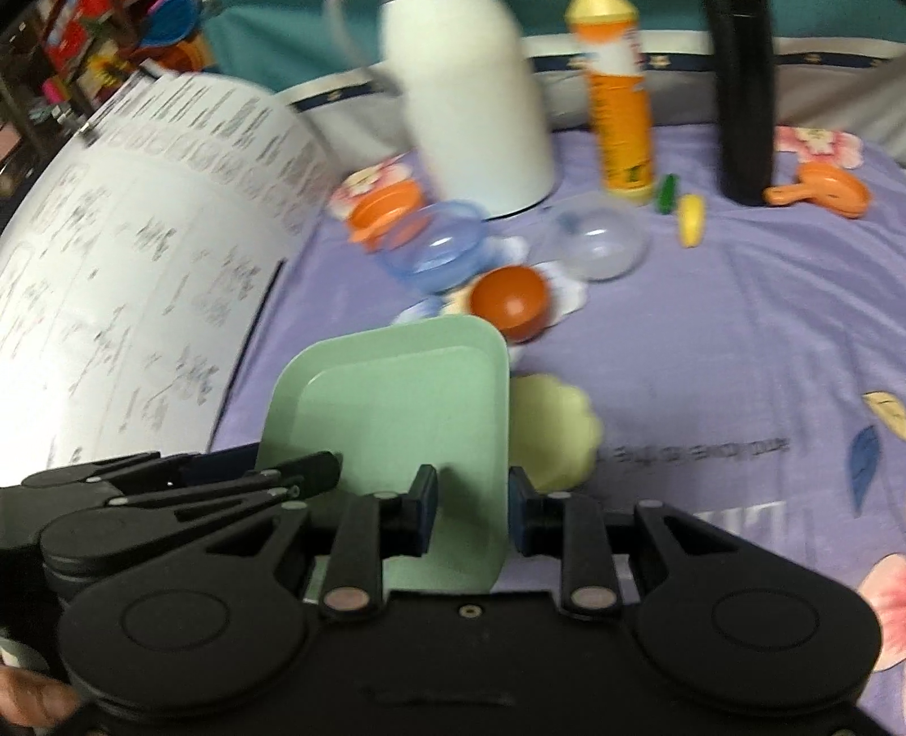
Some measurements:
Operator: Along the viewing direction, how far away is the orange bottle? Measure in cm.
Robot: The distance between the lens and the orange bottle is 23.5 cm.
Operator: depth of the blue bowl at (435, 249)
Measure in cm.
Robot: Relative to the camera, the blue bowl at (435, 249) sits at a depth of 43.1 cm.
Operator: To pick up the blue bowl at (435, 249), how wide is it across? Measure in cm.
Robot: The physical width of the blue bowl at (435, 249) comes out to 9.8 cm.
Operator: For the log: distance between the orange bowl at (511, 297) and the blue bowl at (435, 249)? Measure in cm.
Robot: From the orange bowl at (511, 297) to the blue bowl at (435, 249) it is 13.9 cm.
